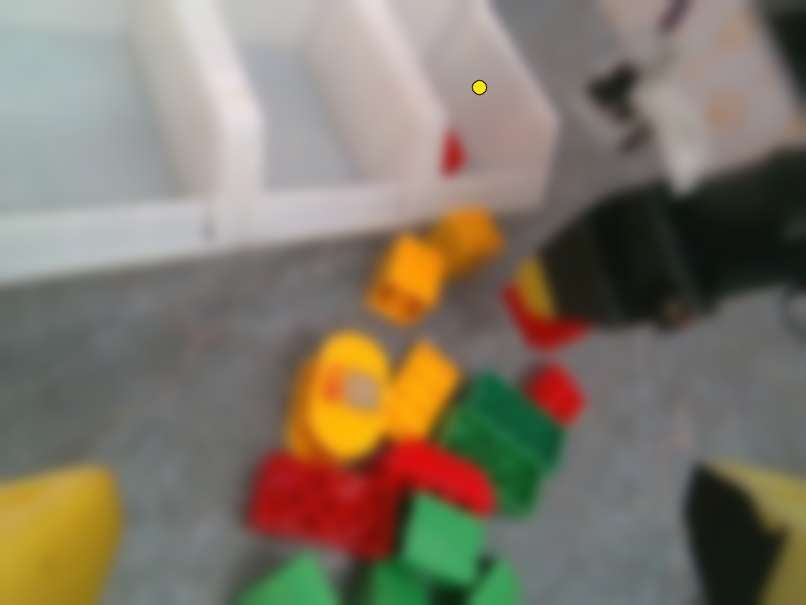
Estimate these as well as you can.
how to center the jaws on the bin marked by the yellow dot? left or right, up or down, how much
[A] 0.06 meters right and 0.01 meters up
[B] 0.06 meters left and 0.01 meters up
[A] 0.06 meters right and 0.01 meters up
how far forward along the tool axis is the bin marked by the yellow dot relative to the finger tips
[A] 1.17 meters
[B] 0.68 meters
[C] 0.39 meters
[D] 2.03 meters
[C] 0.39 meters
